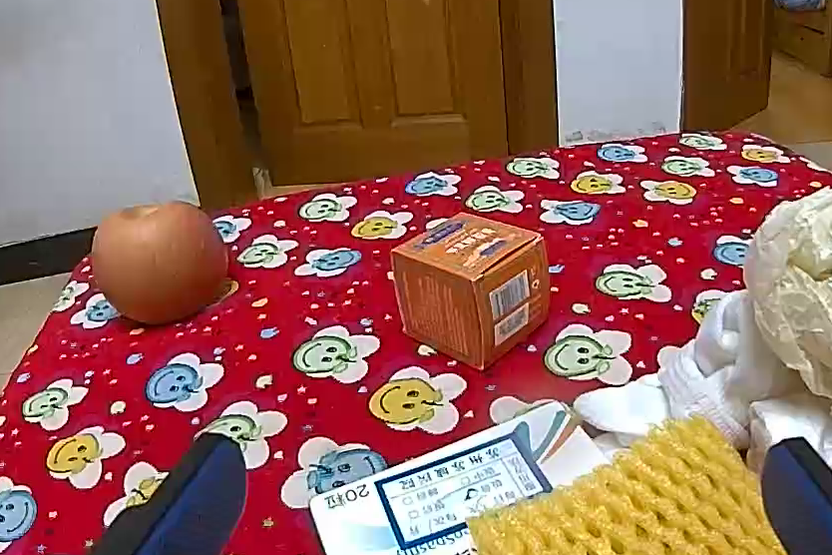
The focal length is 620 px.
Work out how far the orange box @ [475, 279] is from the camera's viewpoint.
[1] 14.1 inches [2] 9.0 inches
2
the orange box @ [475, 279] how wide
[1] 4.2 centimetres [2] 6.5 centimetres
2
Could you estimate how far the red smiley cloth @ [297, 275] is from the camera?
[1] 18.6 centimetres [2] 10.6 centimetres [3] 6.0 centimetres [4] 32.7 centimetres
4
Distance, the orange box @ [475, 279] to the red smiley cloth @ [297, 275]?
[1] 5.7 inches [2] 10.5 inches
1
